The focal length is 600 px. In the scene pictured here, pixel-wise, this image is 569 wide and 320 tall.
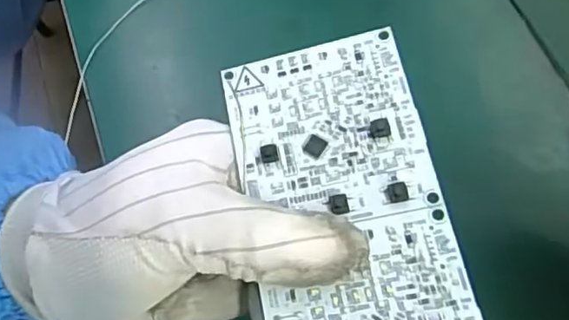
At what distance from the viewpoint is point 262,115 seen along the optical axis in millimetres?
231

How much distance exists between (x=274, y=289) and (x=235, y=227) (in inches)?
1.10

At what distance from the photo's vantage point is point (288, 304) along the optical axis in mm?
207

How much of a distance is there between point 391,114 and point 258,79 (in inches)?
2.04

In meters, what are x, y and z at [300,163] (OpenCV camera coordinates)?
(0.005, 0.001, 0.223)

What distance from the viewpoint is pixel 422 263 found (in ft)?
0.679

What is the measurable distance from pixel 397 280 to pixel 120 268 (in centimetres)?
9.3

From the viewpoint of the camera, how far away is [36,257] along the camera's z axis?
209 millimetres

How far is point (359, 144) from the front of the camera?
0.223 metres

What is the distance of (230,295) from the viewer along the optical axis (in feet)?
0.750

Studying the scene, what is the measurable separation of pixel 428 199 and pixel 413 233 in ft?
0.043

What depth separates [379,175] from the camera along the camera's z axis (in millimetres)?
218

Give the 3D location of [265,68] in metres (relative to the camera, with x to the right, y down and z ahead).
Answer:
(-0.008, -0.036, 0.236)

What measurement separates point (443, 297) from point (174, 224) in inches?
3.54

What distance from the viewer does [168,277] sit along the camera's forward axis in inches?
8.25

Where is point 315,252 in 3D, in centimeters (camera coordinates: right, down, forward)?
(0.9, 3.0, 19.6)

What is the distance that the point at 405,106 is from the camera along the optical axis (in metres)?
0.224
